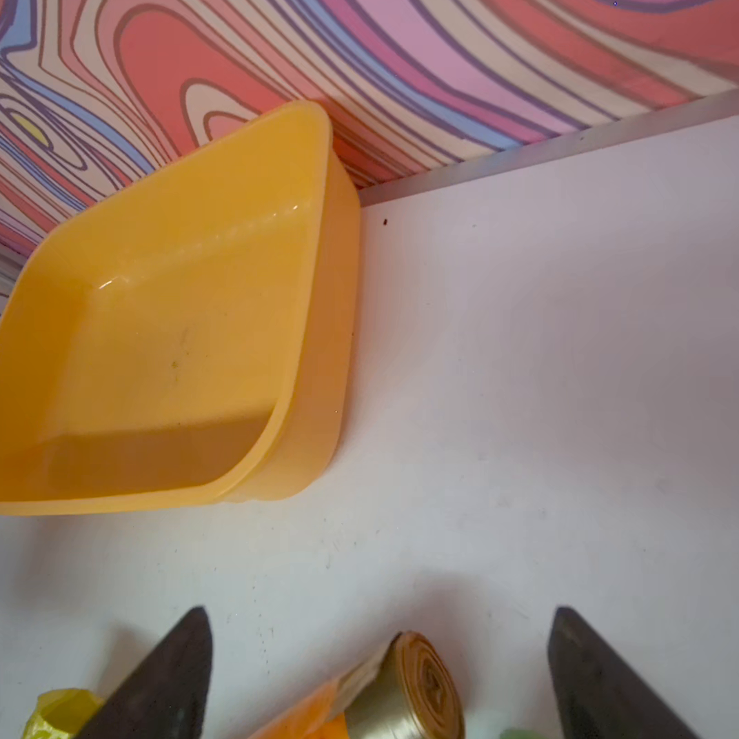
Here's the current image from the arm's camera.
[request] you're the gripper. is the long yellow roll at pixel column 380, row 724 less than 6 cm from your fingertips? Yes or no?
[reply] no
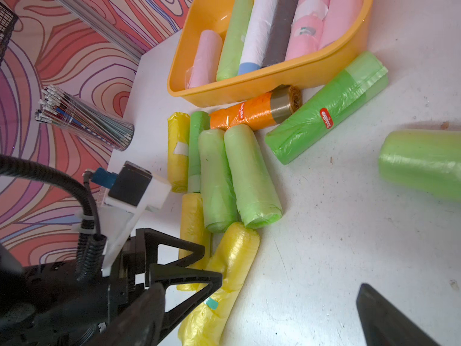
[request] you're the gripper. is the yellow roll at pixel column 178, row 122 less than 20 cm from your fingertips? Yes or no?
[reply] no
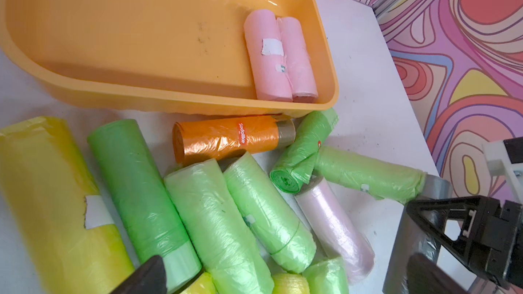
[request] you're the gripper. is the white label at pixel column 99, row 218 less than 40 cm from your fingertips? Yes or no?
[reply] yes
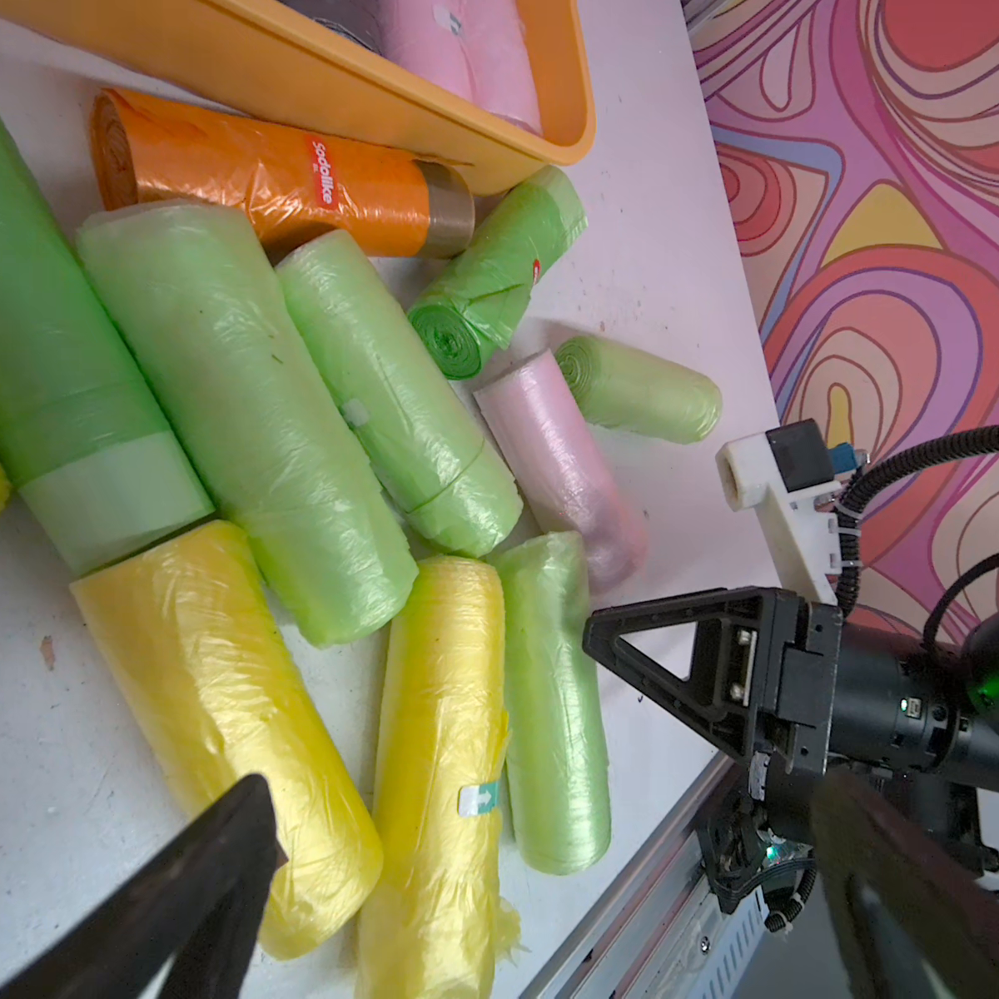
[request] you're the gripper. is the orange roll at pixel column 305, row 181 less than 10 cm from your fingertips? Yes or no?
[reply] no
